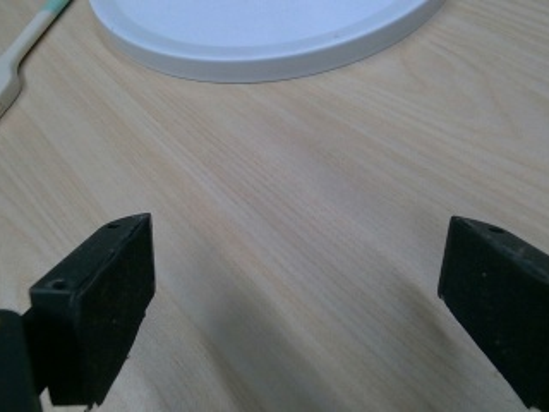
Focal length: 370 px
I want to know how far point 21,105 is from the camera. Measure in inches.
6.9
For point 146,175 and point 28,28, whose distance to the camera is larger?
point 28,28
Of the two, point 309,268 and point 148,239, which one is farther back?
point 309,268
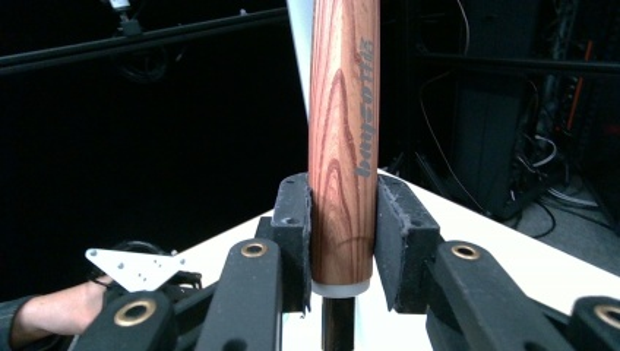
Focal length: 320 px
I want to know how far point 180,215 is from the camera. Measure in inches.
47.2
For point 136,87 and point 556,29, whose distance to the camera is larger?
point 556,29
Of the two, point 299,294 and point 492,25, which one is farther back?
point 492,25
